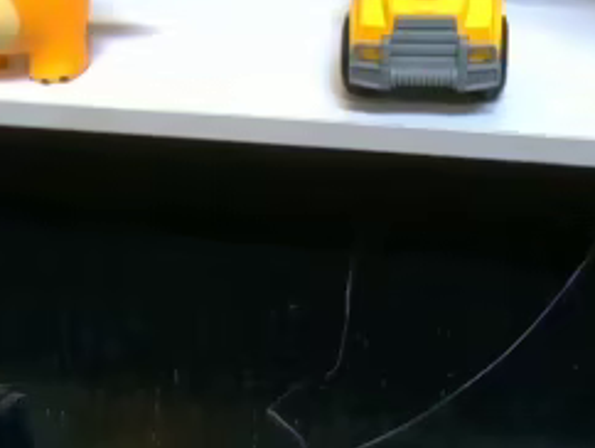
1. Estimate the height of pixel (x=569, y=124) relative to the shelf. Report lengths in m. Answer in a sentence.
Its height is 0.000 m.
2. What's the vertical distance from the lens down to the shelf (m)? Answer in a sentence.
The camera is at 0.144 m.
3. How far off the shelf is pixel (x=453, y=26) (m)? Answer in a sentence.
Its height is 0.038 m.
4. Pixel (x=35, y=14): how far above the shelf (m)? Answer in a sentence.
It's 0.032 m up.
